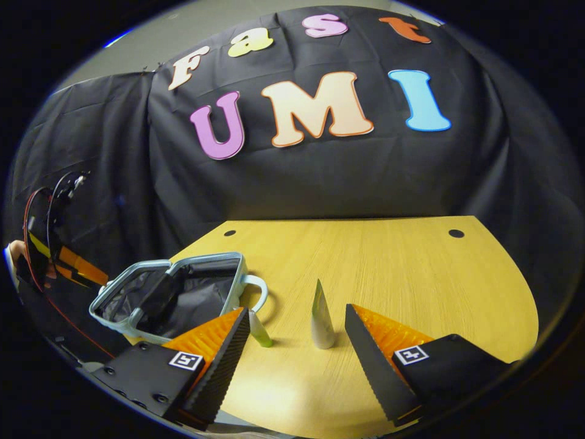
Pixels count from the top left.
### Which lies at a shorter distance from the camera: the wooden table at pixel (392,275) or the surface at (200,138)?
the wooden table at pixel (392,275)

